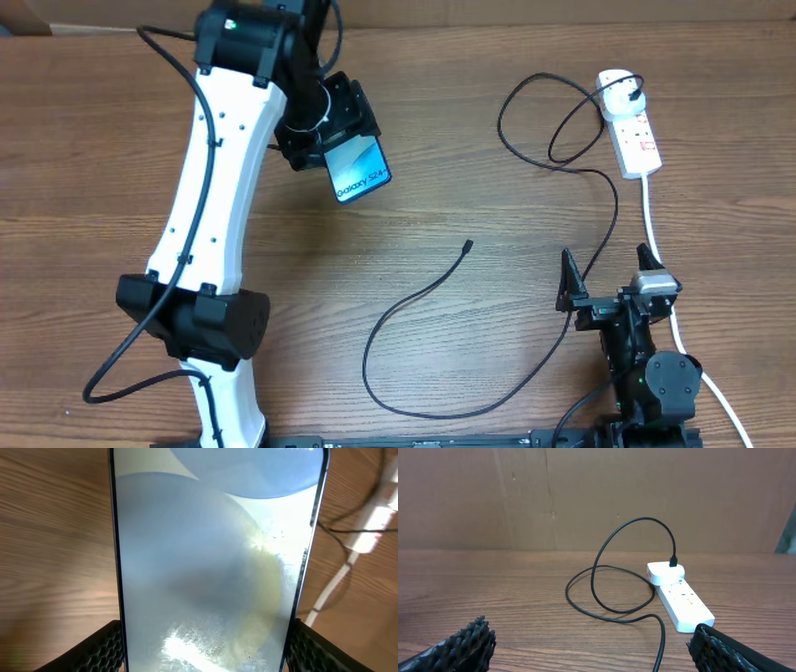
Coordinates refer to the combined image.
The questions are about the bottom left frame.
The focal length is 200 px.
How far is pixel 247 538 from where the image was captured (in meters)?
0.07

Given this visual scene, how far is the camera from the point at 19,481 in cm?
24.4

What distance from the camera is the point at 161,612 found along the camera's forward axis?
0.268 feet

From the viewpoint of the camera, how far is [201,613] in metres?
0.08

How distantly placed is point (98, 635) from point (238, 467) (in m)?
0.08

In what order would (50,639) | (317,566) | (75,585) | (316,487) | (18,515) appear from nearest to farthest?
1. (316,487)
2. (18,515)
3. (75,585)
4. (50,639)
5. (317,566)

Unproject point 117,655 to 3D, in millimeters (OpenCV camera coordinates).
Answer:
(-36, 42, 88)

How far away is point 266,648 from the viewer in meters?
0.09

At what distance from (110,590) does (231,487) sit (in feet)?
1.07

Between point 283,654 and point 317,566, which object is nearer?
point 283,654

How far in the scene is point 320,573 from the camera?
49.0 centimetres

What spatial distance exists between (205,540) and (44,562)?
12.36 inches

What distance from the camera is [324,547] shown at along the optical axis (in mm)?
455

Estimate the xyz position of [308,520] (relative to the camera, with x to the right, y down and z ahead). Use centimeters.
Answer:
(3.8, -1.4, 7.0)

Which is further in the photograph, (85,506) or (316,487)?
(85,506)

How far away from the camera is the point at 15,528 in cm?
26.3

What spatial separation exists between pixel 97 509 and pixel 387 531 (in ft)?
2.13
